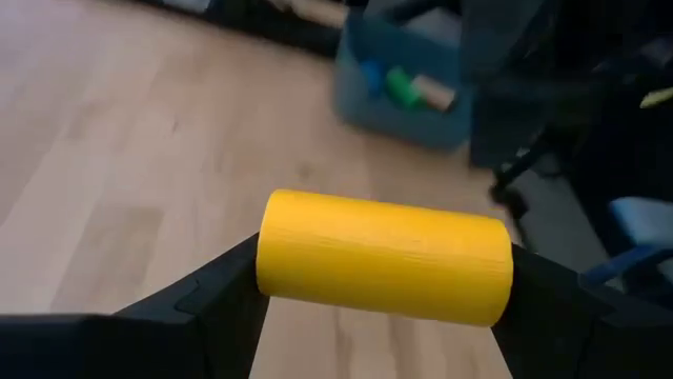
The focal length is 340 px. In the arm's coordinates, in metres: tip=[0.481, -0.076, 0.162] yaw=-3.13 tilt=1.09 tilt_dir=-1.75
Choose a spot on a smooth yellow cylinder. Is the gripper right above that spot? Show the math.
Smooth yellow cylinder: at (414, 262)
Where the gripper would land: (271, 373)
Error right in the picture ≈ -0.002 m
Error up in the picture ≈ -0.018 m (measured parallel to the ground, though from here the point appears above the landing spot)
Picture right, in the arm's axes = (cos(yaw), sin(yaw)) = (cos(-3.13), sin(-3.13)) = (-1.000, -0.012)
Picture up, in the arm's axes = (-sin(yaw), cos(yaw)) = (0.012, -1.000)
Move = error right · picture right + error up · picture up = -0.002 · (-1.000, -0.012) + (-0.018) · (0.012, -1.000) = (0.002, 0.018) m
Target = tip + move = (0.481, -0.076) + (0.002, 0.018) = (0.483, -0.058) m
Distance to move = √(0.002² + 0.018²) = 0.018 m
Lined up (within 0.02 m)? 0.018 < 0.02, so yes
